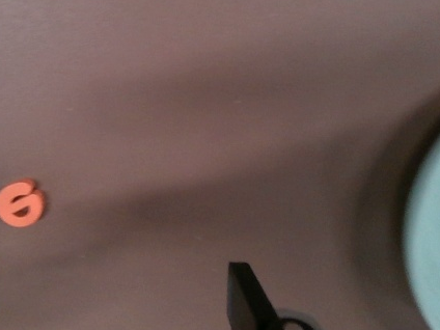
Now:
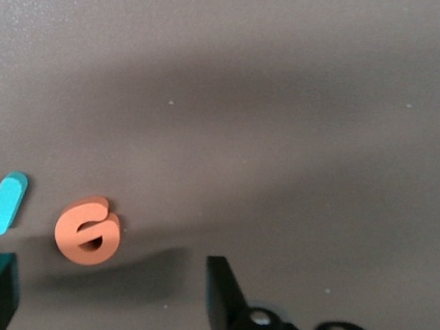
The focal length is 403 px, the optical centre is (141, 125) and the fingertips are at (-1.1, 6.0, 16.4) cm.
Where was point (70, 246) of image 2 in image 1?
[6, 214]
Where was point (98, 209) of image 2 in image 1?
[24, 186]
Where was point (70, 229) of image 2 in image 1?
[5, 202]
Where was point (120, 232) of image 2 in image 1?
[43, 203]
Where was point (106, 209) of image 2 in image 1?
[31, 186]
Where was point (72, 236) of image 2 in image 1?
[7, 206]
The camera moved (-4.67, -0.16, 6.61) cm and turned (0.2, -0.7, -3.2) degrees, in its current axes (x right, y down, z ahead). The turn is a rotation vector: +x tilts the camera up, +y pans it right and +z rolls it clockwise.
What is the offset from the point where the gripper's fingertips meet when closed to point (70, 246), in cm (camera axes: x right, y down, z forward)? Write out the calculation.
Match in image 1: (6, 214)
Lens distortion: small
Corrected for the turn = (6, 214) rotated by (-0.2, 0.7, 3.2) degrees = (7, 208)
Disparity in x = 7 - 70 = -63 px
Pixels from centre = 7 - 141 = -134 px
Depth = (focal length * move right - pixels from centre * move ahead) / disparity = (403 * (-4.67) - (-134) * 6.61) / (-63) = (-1882.01 - (-885.74)) / (-63) = -996.27 / (-63) = 15.8 cm
Right of the camera = (x - centre x) * depth / focal length = (70 - 141) * 15.8 / 403 = -2.8 cm
Down from the camera = (y - centre y) * depth / focal length = (246 - 125) * 15.8 / 403 = 4.7 cm
Offset = (right, down, depth) - fingertips = (-2.8, 4.7, 15.8) - (-1.1, 6.0, 16.4) = (-1.7, -1.3, -0.6) cm
Between the fingers? maybe
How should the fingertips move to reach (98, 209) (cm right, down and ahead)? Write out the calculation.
Match in image 1: (24, 186)
Lens distortion: small
Corrected for the turn = (24, 186) rotated by (-0.2, 0.7, 3.2) degrees = (26, 181)
Disparity in x = 26 - 98 = -72 px
Pixels from centre = 26 - 141 = -115 px
Depth = (focal length * move right - pixels from centre * move ahead) / disparity = (403 * (-4.67) - (-115) * 6.61) / (-72) = (-1882.01 - (-760.15)) / (-72) = -1121.86 / (-72) = 15.6 cm
Right of the camera = (x - centre x) * depth / focal length = (98 - 141) * 15.6 / 403 = -1.7 cm
Down from the camera = (y - centre y) * depth / focal length = (209 - 125) * 15.6 / 403 = 3.3 cm
Offset = (right, down, depth) - fingertips = (-1.7, 3.3, 15.6) - (-1.1, 6.0, 16.4) = (-0.6, -2.7, -0.8) cm
Between the fingers? no
